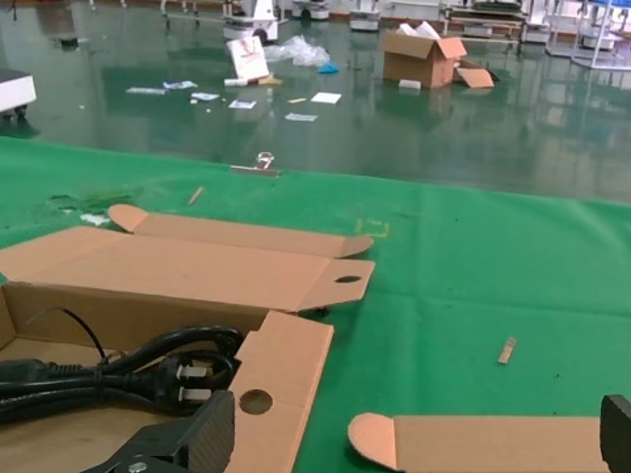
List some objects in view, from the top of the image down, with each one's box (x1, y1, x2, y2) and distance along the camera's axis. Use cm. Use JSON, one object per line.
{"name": "open cardboard box", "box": [380, 31, 466, 89], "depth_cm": 403.0}
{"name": "white plastic bag", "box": [265, 35, 331, 67], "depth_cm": 482.6}
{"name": "white paper sheet", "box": [311, 92, 341, 105], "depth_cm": 376.0}

